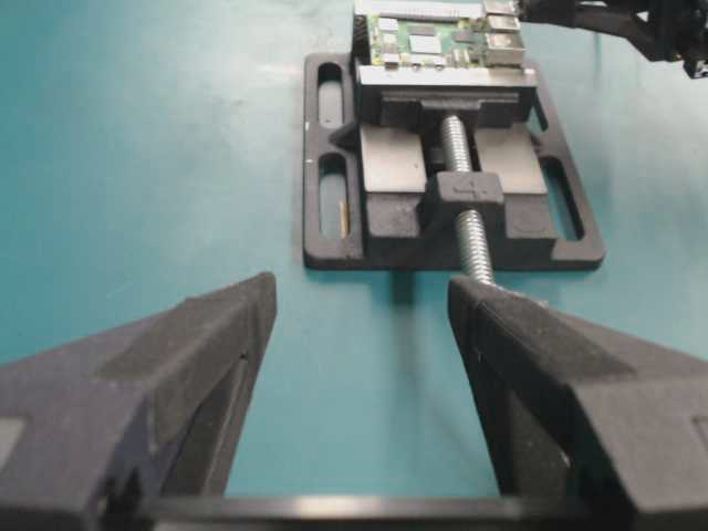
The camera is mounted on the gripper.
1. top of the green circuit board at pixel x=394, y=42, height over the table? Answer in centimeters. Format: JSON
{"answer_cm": 7}
